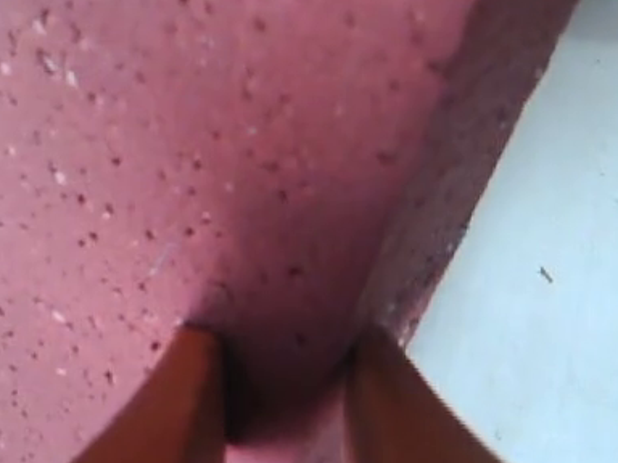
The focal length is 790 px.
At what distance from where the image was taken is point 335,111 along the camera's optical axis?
86 millimetres

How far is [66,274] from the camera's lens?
12.8cm

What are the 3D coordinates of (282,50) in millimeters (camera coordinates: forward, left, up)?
(86, 3, 20)

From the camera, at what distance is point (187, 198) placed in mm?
104

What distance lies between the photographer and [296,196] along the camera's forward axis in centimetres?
9.4

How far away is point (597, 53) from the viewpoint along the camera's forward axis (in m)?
0.19

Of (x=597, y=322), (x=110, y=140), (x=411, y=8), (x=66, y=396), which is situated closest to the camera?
(x=411, y=8)

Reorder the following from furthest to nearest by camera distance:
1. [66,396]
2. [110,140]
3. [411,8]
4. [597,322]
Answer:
[597,322] → [66,396] → [110,140] → [411,8]

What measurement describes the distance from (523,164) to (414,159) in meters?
0.12

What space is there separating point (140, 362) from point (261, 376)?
0.083 ft

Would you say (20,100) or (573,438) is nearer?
(20,100)

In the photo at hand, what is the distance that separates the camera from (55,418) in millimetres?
152

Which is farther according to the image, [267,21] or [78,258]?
[78,258]

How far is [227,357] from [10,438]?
7.8 centimetres

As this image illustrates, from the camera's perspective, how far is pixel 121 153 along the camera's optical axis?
0.11m

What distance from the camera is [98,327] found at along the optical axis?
5.10 inches

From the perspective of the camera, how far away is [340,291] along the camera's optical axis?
0.10 m

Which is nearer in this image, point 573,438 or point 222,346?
point 222,346

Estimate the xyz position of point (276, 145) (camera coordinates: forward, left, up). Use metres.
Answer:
(0.092, 0.004, 0.010)

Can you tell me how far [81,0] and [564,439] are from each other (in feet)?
0.51

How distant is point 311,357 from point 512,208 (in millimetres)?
110

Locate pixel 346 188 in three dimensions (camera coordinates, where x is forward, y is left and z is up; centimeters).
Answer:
(9.0, -0.4, 0.5)

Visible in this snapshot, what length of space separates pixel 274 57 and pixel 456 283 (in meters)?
0.13
